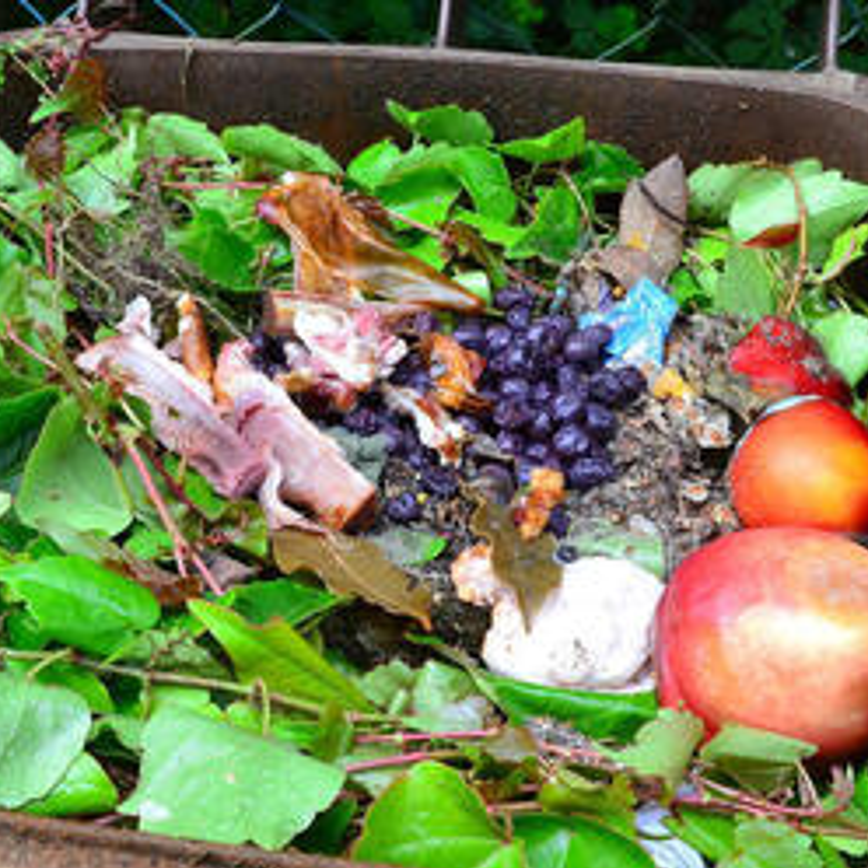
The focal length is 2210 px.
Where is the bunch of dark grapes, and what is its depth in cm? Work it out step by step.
Pixel: (551, 390)
Endpoints: (495, 299), (607, 481)
Span in pixels = sqrt((607 - 495)^2 + (481 - 299)^2) = 214 px
True span: about 7.8 cm
Distance = focal length * true span / span in pixels = 2210 * 7.8 / 214 = 80.6 cm
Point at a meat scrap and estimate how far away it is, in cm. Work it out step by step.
Pixel: (351, 250)
Endpoints: (264, 194), (474, 313)
Span in pixels = sqrt((474 - 264)^2 + (313 - 194)^2) = 241 px
True span: about 9.2 cm
Distance = focal length * true span / span in pixels = 2210 * 9.2 / 241 = 84.4 cm
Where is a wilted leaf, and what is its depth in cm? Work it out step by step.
Pixel: (351, 568)
Endpoints: (271, 533), (428, 603)
Span in pixels = sqrt((428 - 271)^2 + (603 - 533)^2) = 172 px
True span: about 5.6 cm
Distance = focal length * true span / span in pixels = 2210 * 5.6 / 172 = 72.0 cm
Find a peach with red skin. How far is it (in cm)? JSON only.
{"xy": [789, 638], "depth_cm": 68.6}
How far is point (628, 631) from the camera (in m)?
0.74
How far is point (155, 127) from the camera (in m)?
0.90
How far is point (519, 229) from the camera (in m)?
0.88
